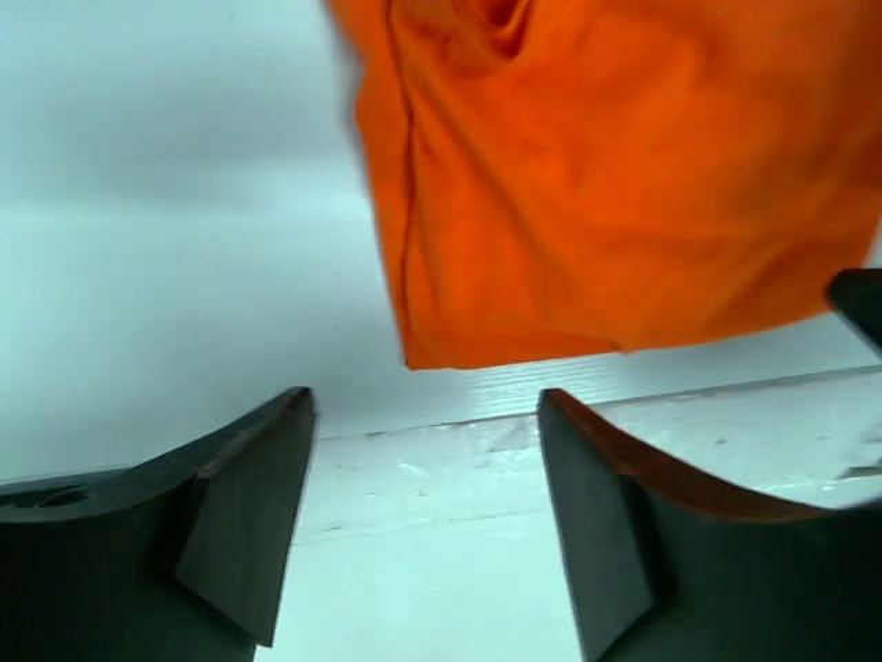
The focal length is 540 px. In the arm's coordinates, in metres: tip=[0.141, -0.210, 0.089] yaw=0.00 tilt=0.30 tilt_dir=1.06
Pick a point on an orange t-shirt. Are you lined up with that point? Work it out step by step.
Orange t-shirt: pixel (620, 178)
Spot straight below the gripper: (400, 265)
Gap right in the image ≈ 0.082 m
Gap up in the image ≈ 0.032 m
Image right, in the arm's axes = (cos(yaw), sin(yaw)) = (cos(0.00), sin(0.00)) = (1.000, 0.000)
Image up, in the arm's axes = (-sin(yaw), cos(yaw)) = (0.000, 1.000)
Move = gap right × image right + gap up × image up = 0.082 × (1.000, 0.000) + 0.032 × (0.000, 1.000) = (0.082, 0.032) m
Goal = tip + move = (0.141, -0.210) + (0.082, 0.032) = (0.223, -0.178) m
Distance to move = √(0.082² + 0.032²) = 0.088 m
Lined up (within 0.02 m)? 0.088 ≥ 0.02, so no
